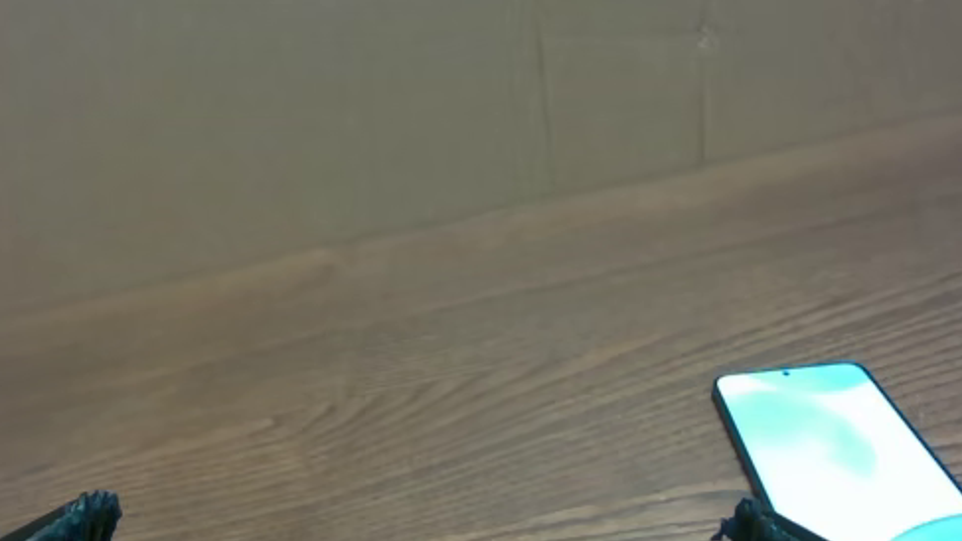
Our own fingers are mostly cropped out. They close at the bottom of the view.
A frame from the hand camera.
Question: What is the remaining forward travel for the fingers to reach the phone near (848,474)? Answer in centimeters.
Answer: approx. 14.6 cm

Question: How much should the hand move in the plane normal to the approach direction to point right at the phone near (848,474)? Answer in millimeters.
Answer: 182 mm right and 114 mm down

